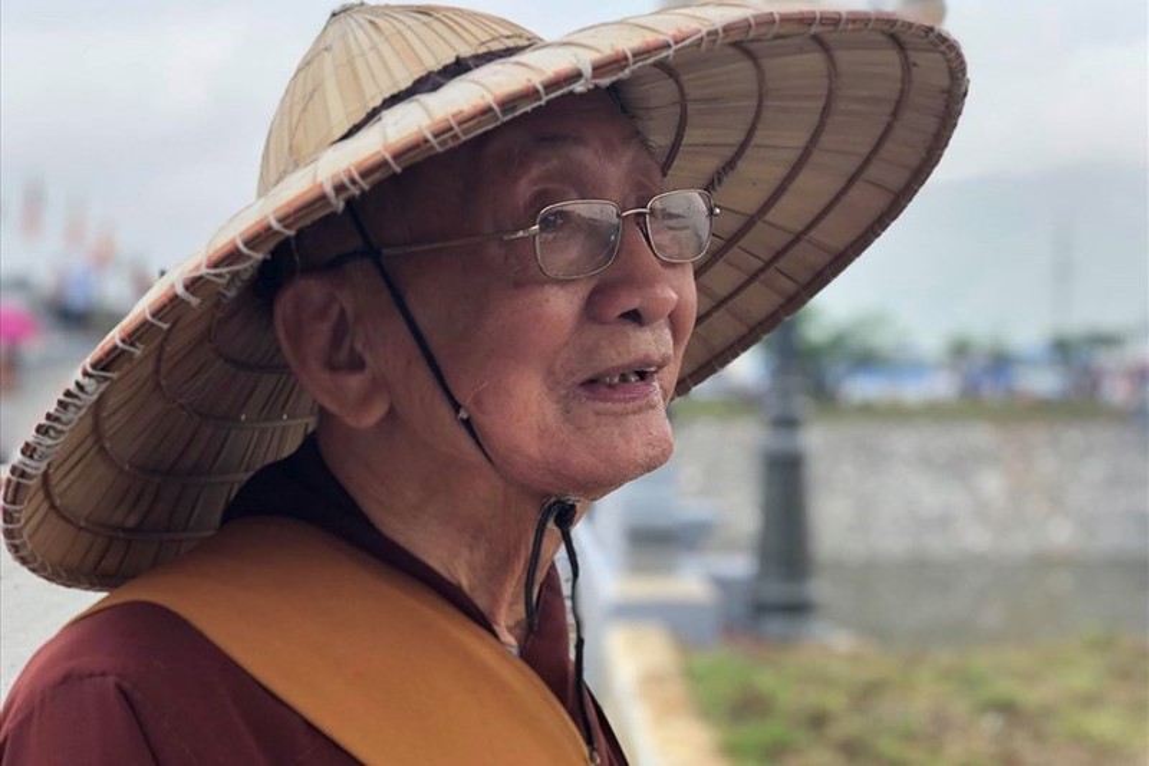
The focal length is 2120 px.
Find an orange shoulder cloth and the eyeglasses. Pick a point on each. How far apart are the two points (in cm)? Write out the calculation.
Orange shoulder cloth: at (361, 648), depth ≈ 89.0 cm
Eyeglasses: at (593, 234), depth ≈ 89.3 cm
Gap in the image plane ≈ 19.9 cm
Depth gap = 89.3 - 89.0 = 0.3 cm
Straight-line distance = sqrt(gap in the image plane^2 + depth gap^2) = sqrt(19.9^2 + 0.3^2) = 19.9 cm
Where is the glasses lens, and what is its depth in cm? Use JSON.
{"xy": [576, 237], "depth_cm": 89.1}
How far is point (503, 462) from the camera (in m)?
0.92
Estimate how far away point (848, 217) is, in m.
1.09
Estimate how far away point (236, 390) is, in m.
0.99
